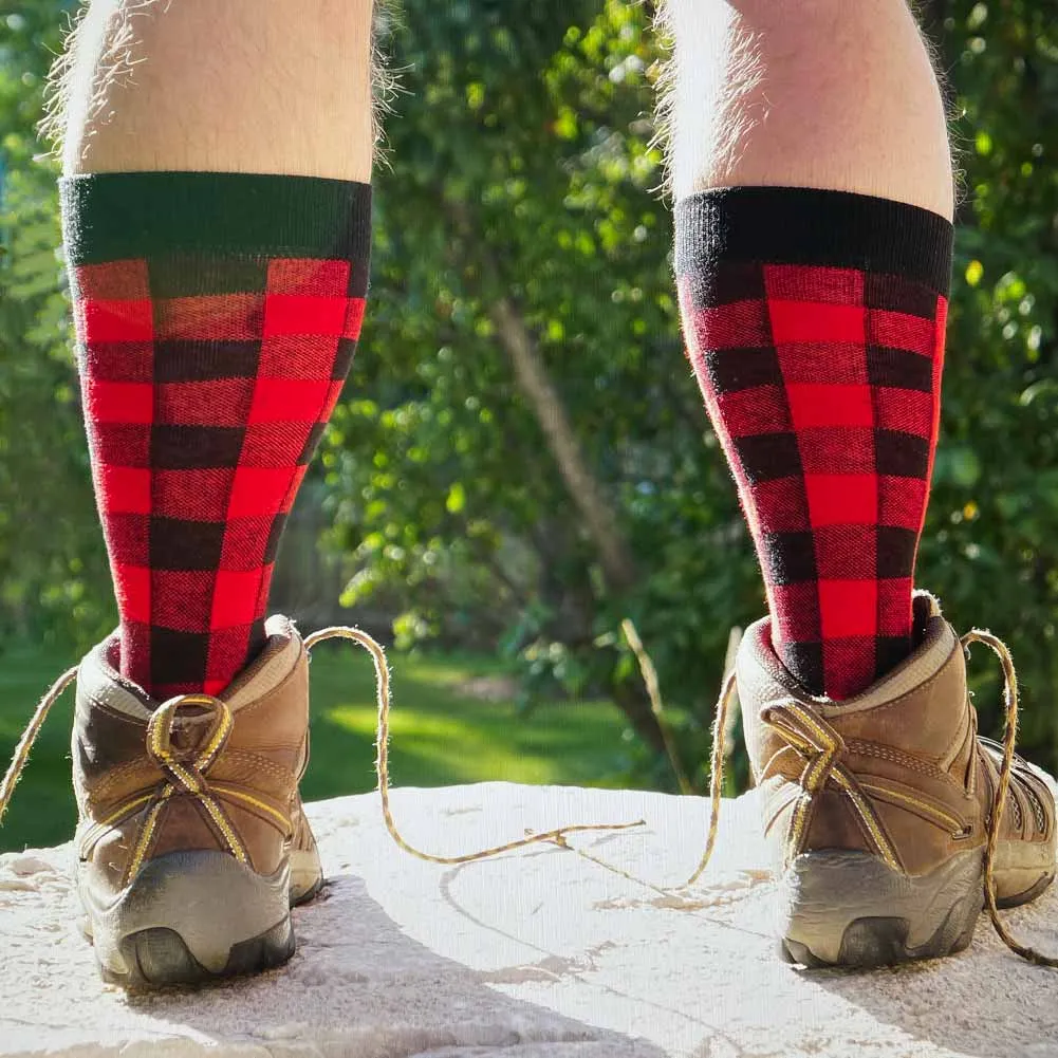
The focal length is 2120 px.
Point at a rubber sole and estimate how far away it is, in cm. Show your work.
Pixel: (192, 922)
Edges: (87, 932), (317, 892)
Apparent size = sqrt((317 - 87)^2 + (932 - 892)^2) = 233 px
Actual size: about 8.9 cm
Distance from the camera = focal length * actual size / apparent size = 2120 * 8.9 / 233 = 81.0 cm
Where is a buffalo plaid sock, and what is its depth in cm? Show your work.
Pixel: (208, 388)
Edges: (179, 693), (225, 177)
Apparent size = sqrt((225 - 179)^2 + (693 - 177)^2) = 518 px
Actual size: about 20.2 cm
Distance from the camera = focal length * actual size / apparent size = 2120 * 20.2 / 518 = 82.7 cm
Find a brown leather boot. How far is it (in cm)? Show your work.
Pixel: (193, 820)
Edges: (174, 982), (273, 617)
Apparent size = sqrt((273 - 174)^2 + (982 - 617)^2) = 378 px
Actual size: about 14.7 cm
Distance from the camera = focal length * actual size / apparent size = 2120 * 14.7 / 378 = 82.4 cm
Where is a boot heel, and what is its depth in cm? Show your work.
Pixel: (876, 910)
Edges: (781, 914), (982, 904)
Apparent size = sqrt((982 - 781)^2 + (914 - 904)^2) = 201 px
Actual size: about 7.8 cm
Distance from the camera = focal length * actual size / apparent size = 2120 * 7.8 / 201 = 82.3 cm
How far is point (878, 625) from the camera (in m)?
0.856
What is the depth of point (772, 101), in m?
0.842
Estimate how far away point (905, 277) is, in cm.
84.6
